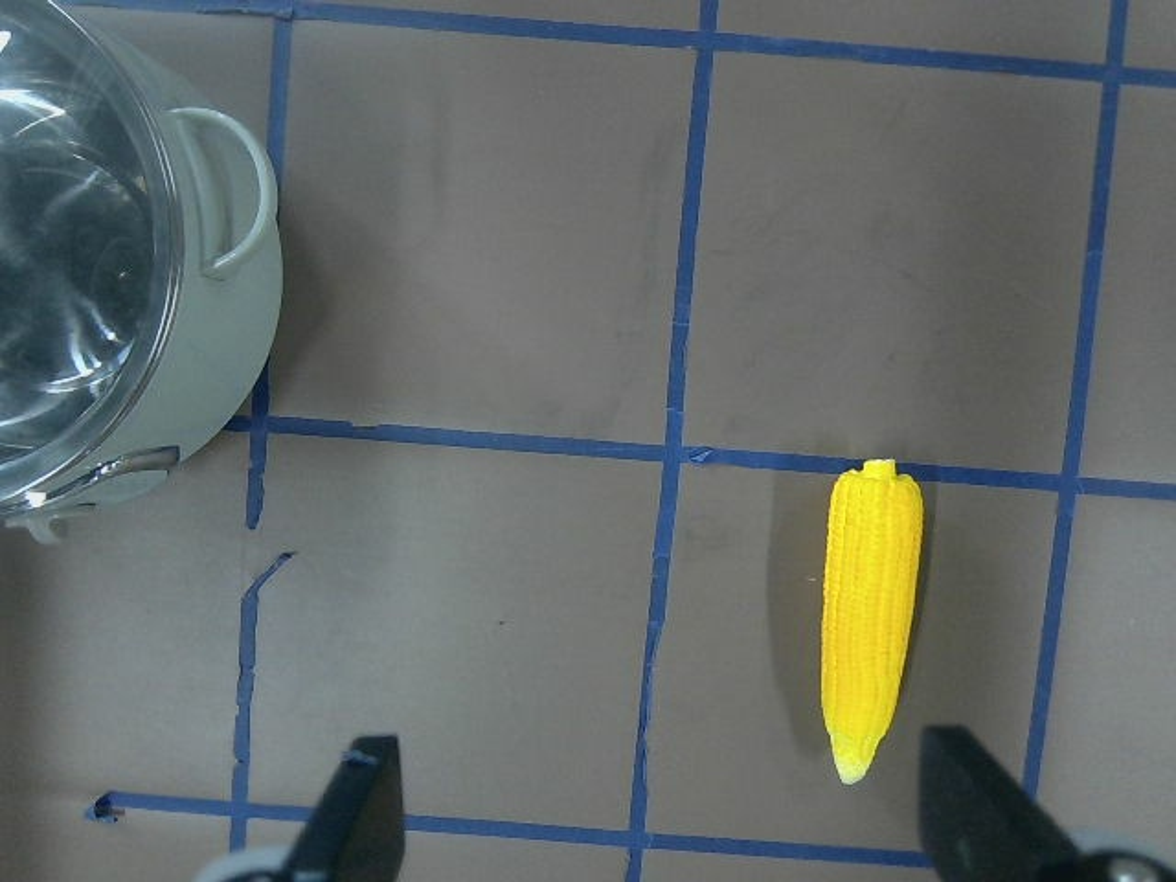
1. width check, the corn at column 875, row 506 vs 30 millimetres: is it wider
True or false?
true
